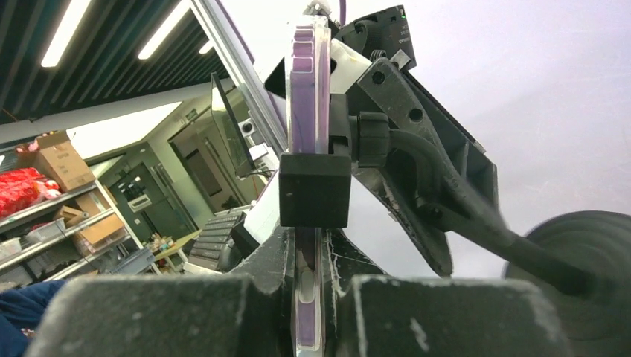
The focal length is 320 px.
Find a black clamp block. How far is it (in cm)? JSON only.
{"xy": [314, 174], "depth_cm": 10.3}
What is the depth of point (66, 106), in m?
3.411
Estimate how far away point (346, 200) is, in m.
0.107
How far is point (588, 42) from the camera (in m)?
0.467
